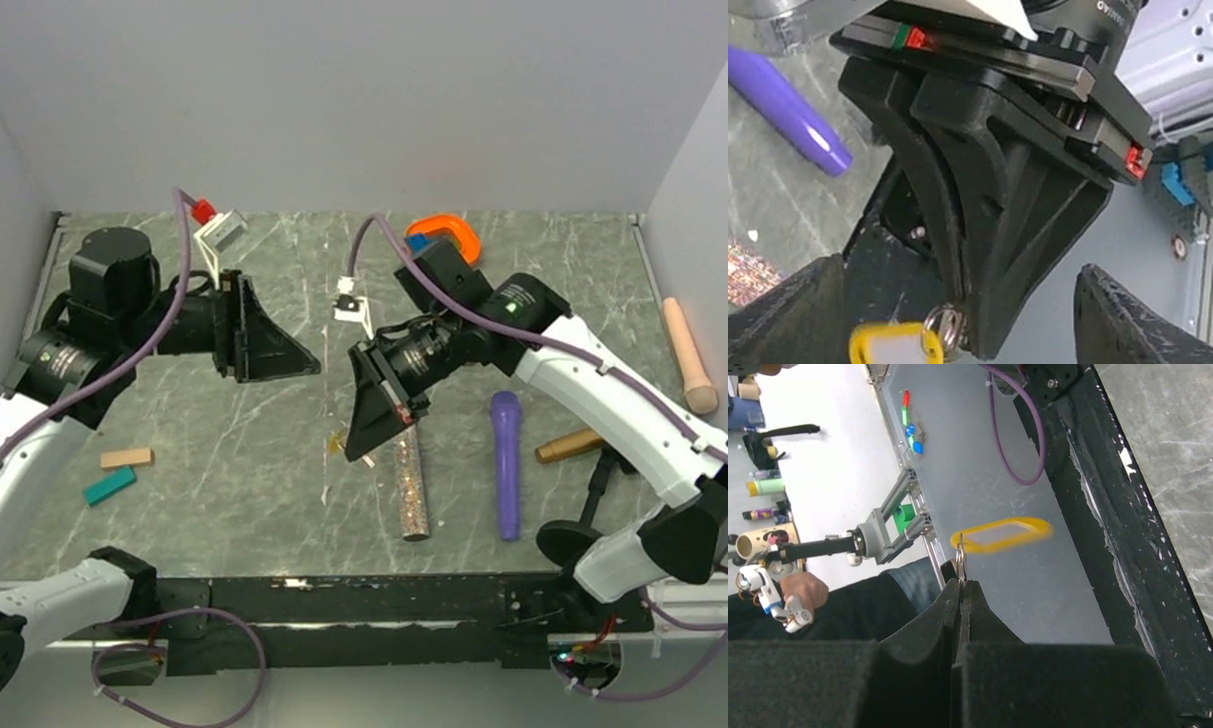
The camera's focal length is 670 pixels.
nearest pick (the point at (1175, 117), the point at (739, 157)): point at (739, 157)
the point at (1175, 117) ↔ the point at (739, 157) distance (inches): 22.8
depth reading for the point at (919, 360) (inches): 9.0
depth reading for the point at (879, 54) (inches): 7.1
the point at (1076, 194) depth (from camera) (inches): 9.0
